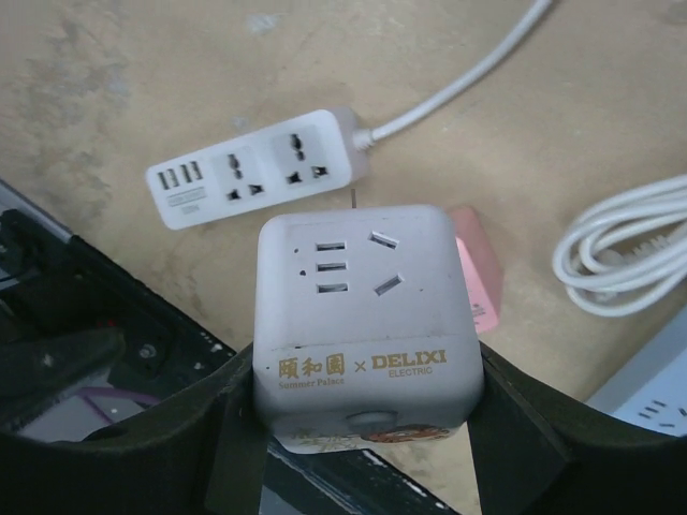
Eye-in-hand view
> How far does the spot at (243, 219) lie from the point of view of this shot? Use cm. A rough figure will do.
around 37 cm
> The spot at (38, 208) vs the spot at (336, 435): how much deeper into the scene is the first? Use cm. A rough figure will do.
around 33 cm
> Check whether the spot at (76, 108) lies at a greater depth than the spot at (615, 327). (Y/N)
Y
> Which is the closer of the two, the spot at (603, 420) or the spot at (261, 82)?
the spot at (603, 420)
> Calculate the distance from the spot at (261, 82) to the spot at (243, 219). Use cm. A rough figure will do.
around 10 cm
